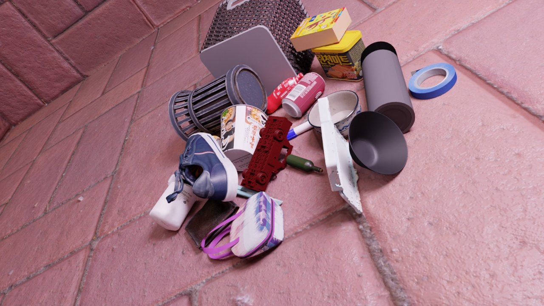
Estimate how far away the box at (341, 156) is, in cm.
69.9
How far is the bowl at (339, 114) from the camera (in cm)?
83.9
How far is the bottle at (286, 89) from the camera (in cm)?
103.4
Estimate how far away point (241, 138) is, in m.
0.877
